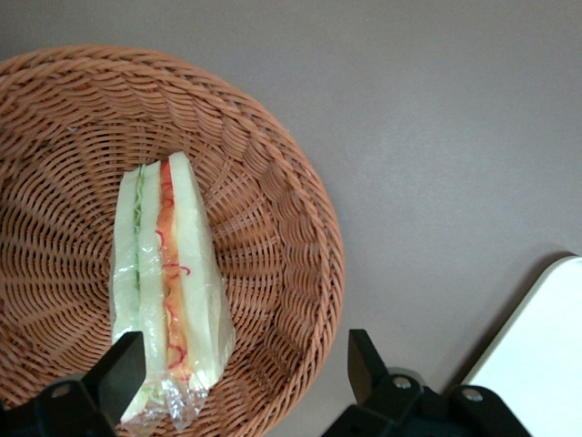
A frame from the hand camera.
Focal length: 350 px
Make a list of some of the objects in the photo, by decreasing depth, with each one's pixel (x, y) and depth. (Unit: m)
brown wicker basket: [74, 119]; 0.240 m
wrapped sandwich: [167, 283]; 0.187 m

